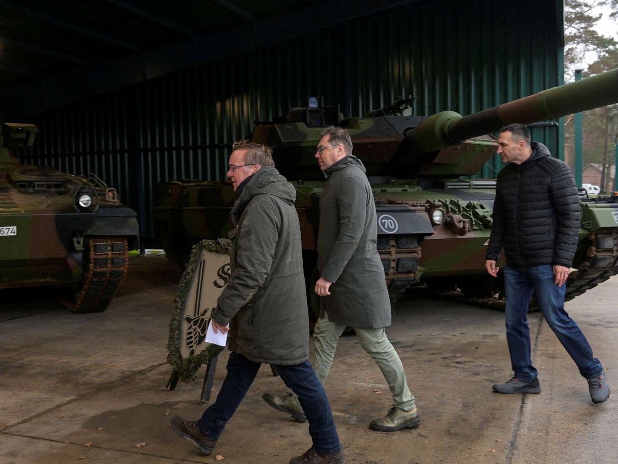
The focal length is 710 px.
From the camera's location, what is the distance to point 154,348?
6.51 metres

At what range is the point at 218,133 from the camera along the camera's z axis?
52.7 feet

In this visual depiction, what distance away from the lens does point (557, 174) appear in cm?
469

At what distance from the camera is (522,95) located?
1340 cm

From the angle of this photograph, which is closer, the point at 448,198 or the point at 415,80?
the point at 448,198

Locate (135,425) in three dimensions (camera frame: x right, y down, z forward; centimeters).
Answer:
(-106, 118, 428)

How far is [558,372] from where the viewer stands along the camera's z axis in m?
5.62

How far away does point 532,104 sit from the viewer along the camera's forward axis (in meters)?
5.67

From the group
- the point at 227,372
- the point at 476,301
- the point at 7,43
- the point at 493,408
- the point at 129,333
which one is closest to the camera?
the point at 227,372

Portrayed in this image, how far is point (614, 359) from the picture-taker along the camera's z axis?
5.99 metres

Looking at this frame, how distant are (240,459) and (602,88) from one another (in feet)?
11.4

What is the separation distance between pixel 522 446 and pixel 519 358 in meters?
1.04

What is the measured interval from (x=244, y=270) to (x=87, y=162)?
51.3 feet

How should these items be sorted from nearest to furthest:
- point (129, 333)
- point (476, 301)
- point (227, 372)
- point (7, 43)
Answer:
point (227, 372)
point (129, 333)
point (476, 301)
point (7, 43)

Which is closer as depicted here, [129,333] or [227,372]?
[227,372]

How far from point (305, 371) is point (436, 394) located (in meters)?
1.83

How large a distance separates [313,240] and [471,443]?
9.37 ft

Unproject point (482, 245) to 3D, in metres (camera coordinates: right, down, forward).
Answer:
(1.71, 0.13, 7.15)

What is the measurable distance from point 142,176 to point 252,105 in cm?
346

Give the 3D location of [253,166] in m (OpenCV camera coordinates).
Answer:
(-0.27, -0.32, 3.52)

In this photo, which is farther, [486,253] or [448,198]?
[448,198]

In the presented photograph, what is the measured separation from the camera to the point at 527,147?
15.6ft

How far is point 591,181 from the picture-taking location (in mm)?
63178
